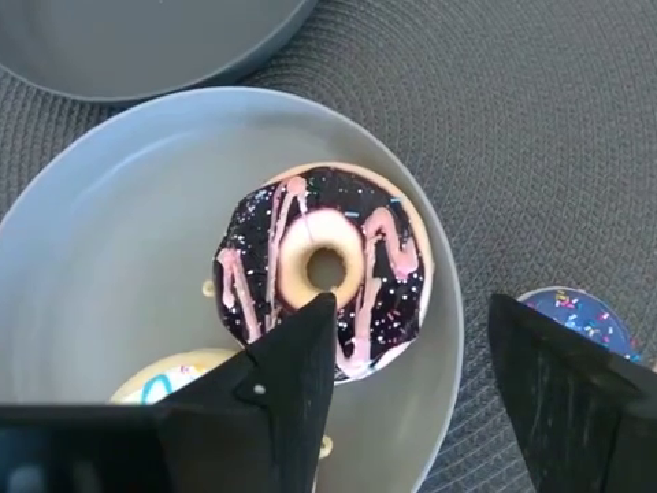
- how far is the mini blue donut near (574,308) in front of gripper along the direction its pointing
Roughly is fine. Use a full sentence.
- To be level with the mini blue donut near (574,308), the gripper must still advance 45 mm.
- sideways move needed to align with the mini blue donut near (574,308)? Roughly is fine. Use a full sentence.
- Taken left-right from the claw, the mini blue donut near (574,308) is located 60 mm right.
